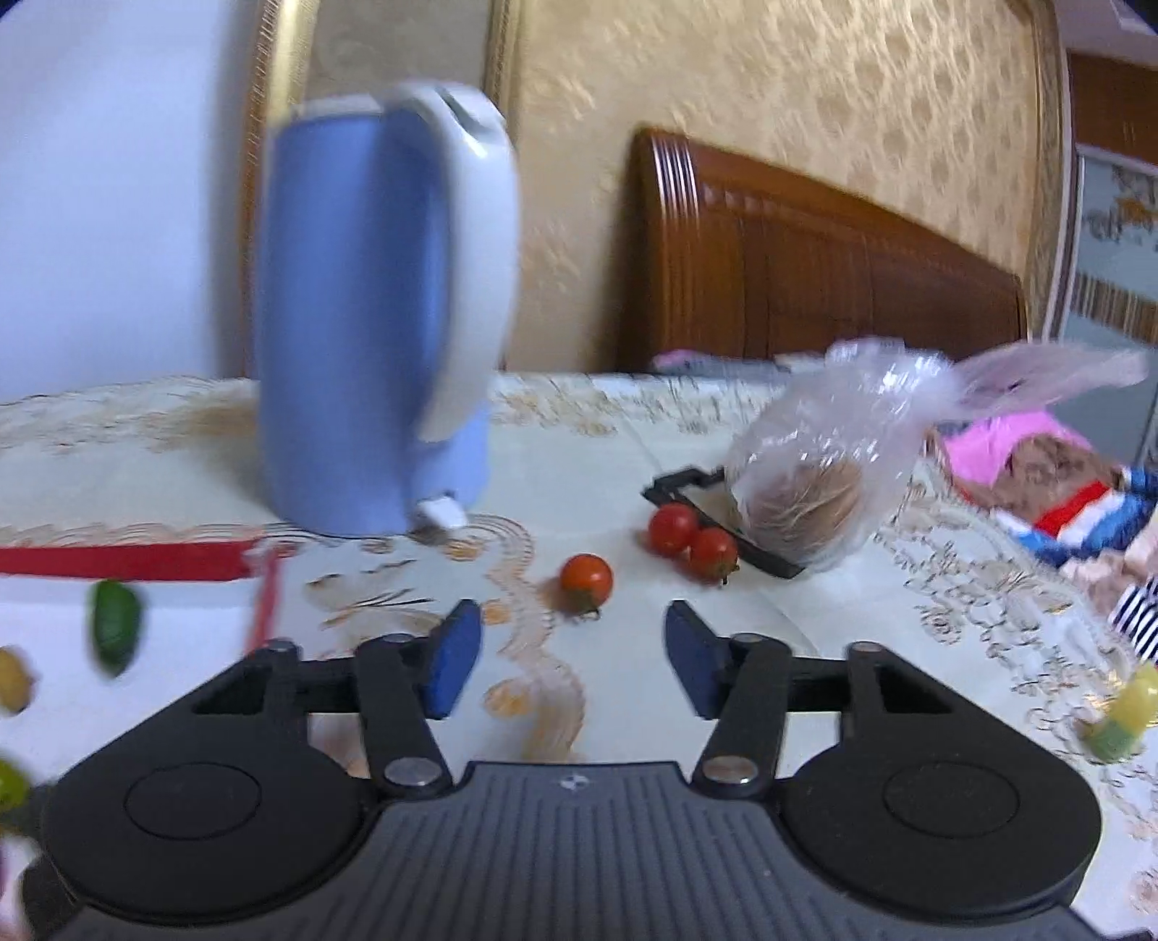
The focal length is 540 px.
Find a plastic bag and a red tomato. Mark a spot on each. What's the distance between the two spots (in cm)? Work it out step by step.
Plastic bag: at (818, 472), depth ≈ 23.3 cm
Red tomato: at (673, 524), depth ≈ 29.1 cm
Gap in the image plane ≈ 6.5 cm
Depth gap = 29.1 − 23.3 = 5.8 cm
Straight-line distance = √(gap in the image plane² + depth gap²) = √(6.5² + 5.8²) = 8.7 cm
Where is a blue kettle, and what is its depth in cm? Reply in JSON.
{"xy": [388, 237], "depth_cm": 22.6}
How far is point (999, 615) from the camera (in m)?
0.251
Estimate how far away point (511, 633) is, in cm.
23.4
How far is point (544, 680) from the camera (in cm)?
21.1
